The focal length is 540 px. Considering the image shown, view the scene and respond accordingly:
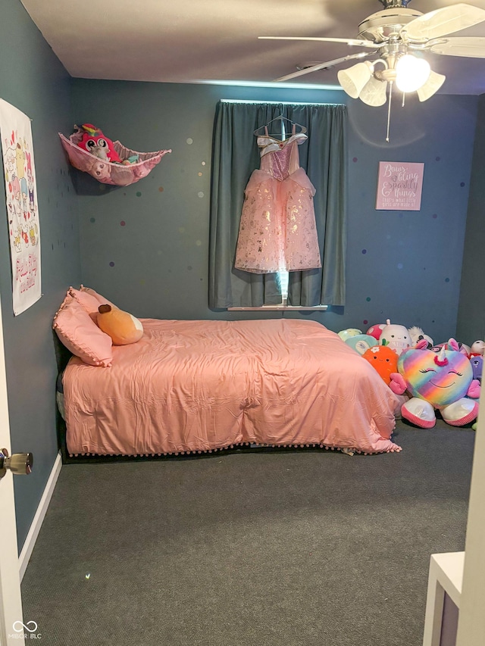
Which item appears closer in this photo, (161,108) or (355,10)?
(355,10)

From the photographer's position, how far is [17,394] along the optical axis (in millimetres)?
2223

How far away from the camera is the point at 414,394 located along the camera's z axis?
12.4 ft

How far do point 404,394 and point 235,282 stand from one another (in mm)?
1547

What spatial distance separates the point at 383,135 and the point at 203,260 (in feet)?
5.77

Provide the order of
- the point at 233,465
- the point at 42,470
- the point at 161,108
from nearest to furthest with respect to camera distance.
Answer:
the point at 42,470 < the point at 233,465 < the point at 161,108

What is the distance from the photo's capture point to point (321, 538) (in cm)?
246

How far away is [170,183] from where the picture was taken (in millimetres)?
4184

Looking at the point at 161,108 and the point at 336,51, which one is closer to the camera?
the point at 336,51

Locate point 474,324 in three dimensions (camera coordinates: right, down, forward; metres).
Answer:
(1.90, 0.01, 4.45)

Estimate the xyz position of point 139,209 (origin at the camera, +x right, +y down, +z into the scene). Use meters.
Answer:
(-0.79, -0.87, 4.19)

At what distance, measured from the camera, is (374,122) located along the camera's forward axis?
4320mm

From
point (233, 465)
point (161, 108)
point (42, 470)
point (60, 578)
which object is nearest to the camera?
point (60, 578)

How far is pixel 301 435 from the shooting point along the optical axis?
3.23m

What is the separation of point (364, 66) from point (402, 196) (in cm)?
218

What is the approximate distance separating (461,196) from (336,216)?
1113mm

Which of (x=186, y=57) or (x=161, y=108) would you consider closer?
(x=186, y=57)

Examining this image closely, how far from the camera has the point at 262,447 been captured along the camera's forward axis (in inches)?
130

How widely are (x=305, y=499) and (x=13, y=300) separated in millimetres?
1691

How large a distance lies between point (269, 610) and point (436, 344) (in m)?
3.26

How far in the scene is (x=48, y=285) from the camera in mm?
2928

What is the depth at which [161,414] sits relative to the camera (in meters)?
3.09

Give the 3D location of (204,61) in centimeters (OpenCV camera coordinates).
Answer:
(-23, -163, 340)
